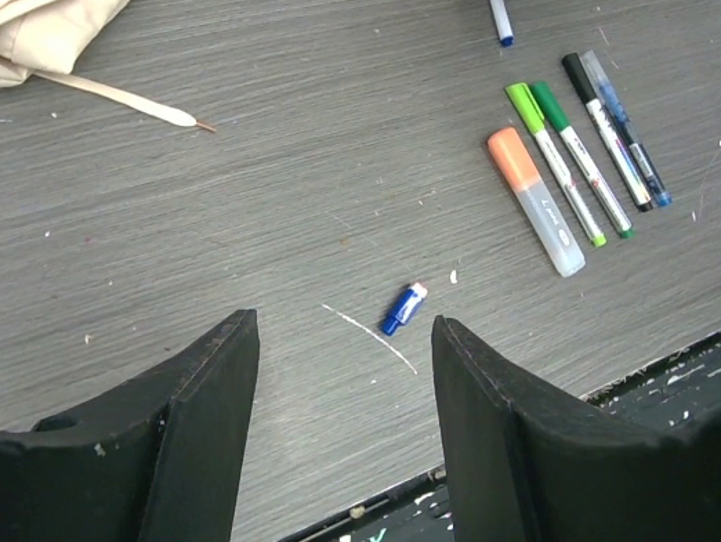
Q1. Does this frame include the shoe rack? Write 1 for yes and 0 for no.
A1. 0

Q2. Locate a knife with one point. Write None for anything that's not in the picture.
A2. None

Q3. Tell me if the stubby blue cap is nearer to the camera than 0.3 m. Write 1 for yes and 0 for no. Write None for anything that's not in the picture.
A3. 0

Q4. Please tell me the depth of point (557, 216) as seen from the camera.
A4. 0.40 m

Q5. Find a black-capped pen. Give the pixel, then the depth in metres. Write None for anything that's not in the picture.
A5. (611, 134), 0.43 m

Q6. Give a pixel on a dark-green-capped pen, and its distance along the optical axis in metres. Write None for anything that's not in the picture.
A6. (583, 161), 0.42 m

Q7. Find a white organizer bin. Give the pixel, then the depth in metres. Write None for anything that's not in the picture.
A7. None

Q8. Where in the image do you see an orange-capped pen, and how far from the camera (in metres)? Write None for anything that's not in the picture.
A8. (537, 201), 0.40 m

